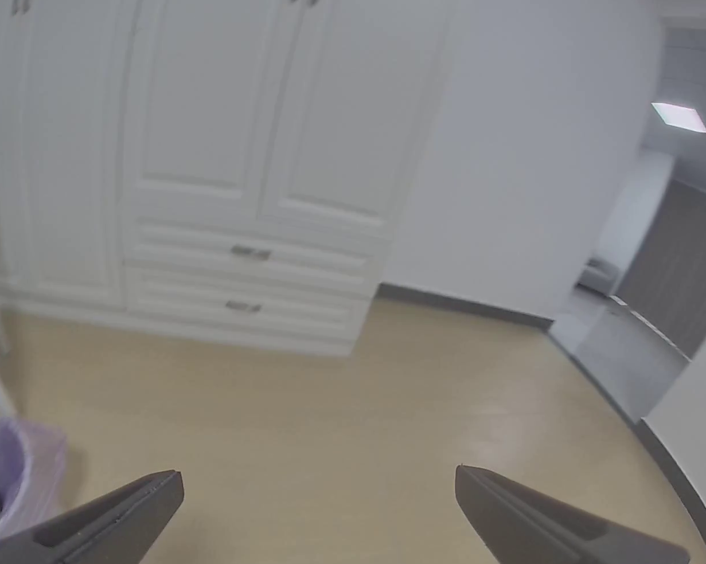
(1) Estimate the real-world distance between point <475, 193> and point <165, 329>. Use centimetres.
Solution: 150 cm.
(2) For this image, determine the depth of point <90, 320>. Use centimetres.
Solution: 79 cm.
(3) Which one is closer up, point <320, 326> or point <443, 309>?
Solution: Point <320, 326>.
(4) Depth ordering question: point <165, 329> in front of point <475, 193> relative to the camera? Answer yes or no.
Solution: Yes.
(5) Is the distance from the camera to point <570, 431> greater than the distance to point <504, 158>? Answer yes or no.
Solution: No.
